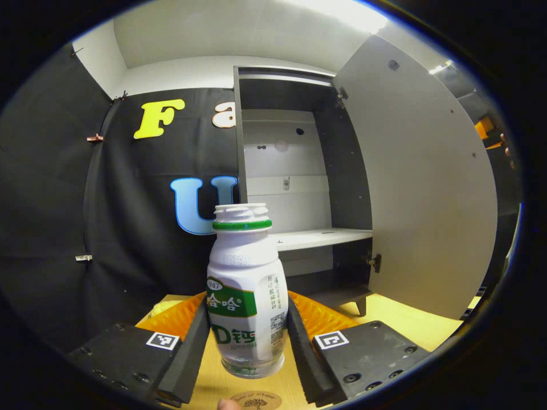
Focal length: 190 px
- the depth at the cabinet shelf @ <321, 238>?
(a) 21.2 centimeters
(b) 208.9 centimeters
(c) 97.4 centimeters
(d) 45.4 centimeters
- (d)
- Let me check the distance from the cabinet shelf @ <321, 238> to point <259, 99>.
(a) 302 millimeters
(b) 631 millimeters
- (b)
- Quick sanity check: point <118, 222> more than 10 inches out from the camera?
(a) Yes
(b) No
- (a)
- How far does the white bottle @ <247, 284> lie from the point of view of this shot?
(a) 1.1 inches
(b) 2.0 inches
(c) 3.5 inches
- (c)
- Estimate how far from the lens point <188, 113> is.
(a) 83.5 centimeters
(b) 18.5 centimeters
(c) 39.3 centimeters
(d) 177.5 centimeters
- (a)
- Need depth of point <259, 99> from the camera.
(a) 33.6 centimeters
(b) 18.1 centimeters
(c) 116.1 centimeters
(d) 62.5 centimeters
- (d)
